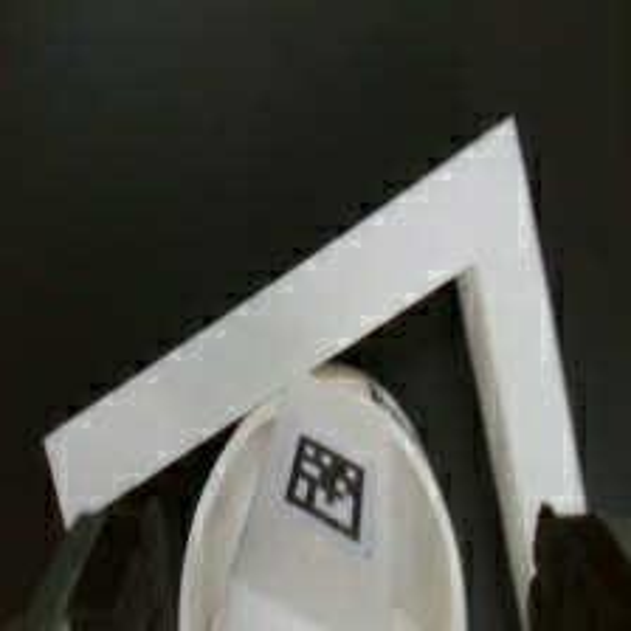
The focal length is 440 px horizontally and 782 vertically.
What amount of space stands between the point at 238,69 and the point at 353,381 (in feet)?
0.275

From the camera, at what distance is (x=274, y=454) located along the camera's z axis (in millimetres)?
118

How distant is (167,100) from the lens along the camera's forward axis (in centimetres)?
18.0

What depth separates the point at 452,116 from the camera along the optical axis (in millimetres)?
175

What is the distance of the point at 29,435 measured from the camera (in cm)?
18.9

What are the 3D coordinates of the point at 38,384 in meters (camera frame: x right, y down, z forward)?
(-0.118, 0.017, 0.188)

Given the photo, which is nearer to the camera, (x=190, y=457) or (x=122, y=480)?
(x=122, y=480)

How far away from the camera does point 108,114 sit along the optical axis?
0.181 meters

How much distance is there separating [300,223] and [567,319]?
109 mm

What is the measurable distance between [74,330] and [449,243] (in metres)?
0.151

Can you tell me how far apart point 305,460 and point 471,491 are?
0.093 m

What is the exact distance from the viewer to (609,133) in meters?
0.174

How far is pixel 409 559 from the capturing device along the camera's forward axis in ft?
0.578

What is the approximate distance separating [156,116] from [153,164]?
0.036ft

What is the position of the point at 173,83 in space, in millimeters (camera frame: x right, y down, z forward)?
(-59, -51, 179)

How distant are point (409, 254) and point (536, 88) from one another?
71 millimetres

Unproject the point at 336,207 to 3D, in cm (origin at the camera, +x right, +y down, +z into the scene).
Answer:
(0.7, -2.4, 17.9)

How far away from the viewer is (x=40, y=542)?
0.627ft

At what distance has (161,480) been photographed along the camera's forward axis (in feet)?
0.616

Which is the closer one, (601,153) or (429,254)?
(429,254)

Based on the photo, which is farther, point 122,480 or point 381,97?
point 381,97
